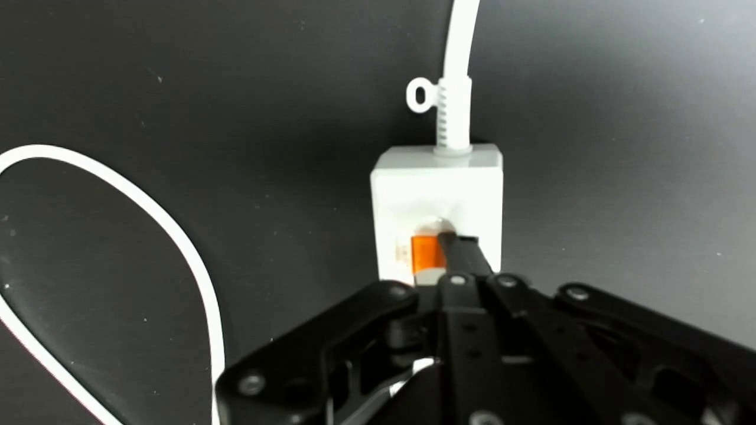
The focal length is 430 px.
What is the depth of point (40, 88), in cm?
22.6
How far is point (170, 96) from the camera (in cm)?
21.3
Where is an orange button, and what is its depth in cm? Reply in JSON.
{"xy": [429, 258], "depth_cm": 17.7}
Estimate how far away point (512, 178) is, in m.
0.195
